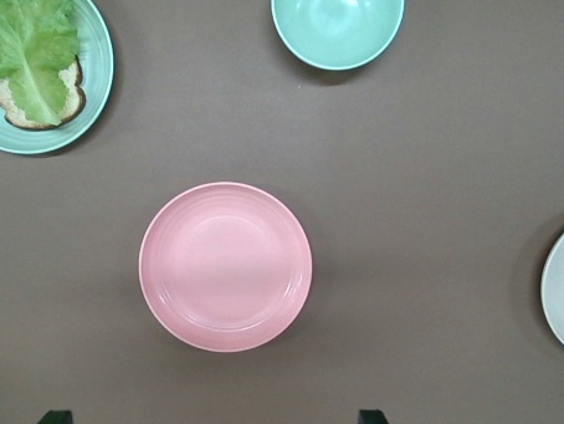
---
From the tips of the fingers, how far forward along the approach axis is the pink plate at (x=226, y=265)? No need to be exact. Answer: 16 inches
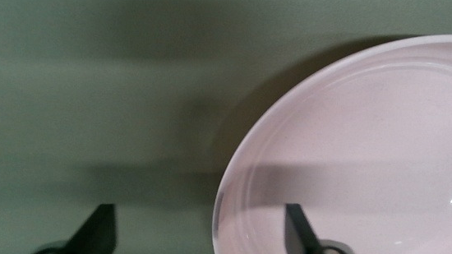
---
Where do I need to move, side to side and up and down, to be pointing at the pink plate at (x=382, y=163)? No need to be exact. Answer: Right 4 inches, up 1 inch
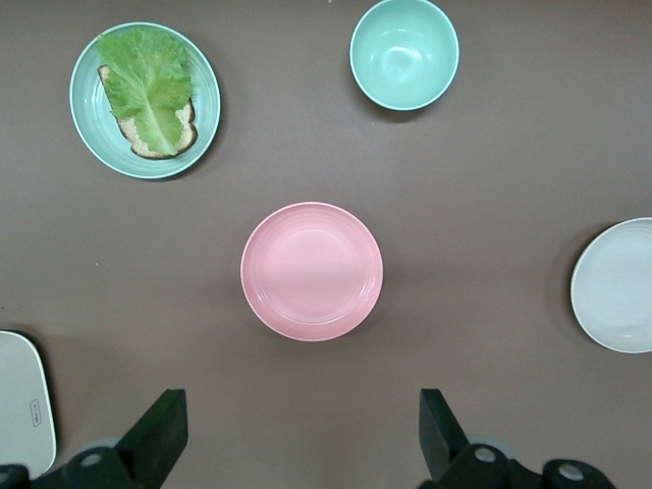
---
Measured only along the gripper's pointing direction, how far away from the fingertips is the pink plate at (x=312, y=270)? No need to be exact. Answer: 16 inches
